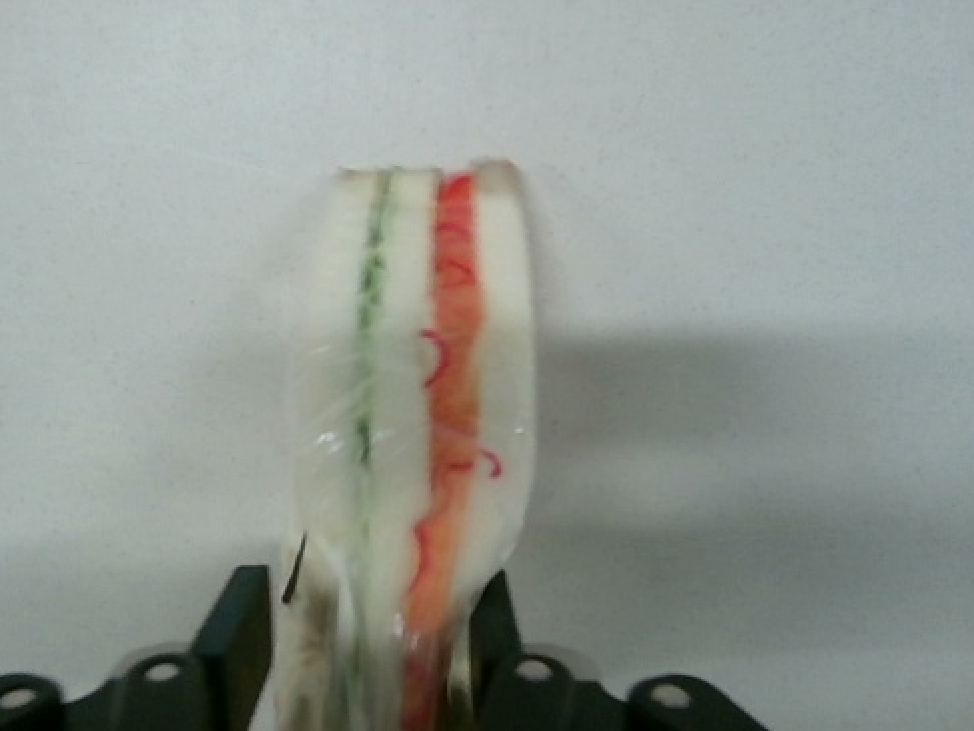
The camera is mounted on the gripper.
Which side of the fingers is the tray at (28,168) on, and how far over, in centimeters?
Left: 9.6 cm.
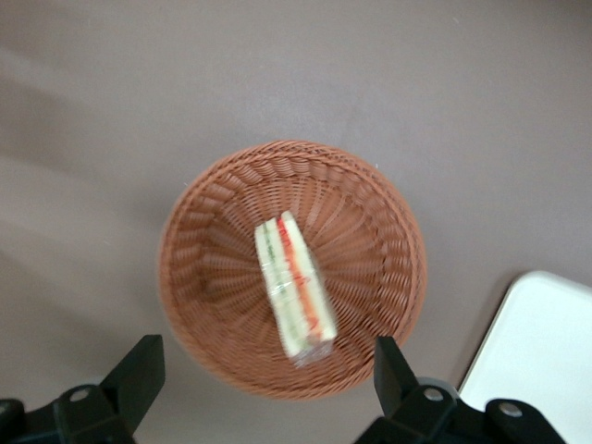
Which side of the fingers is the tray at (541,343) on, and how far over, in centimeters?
Right: 32.4 cm.
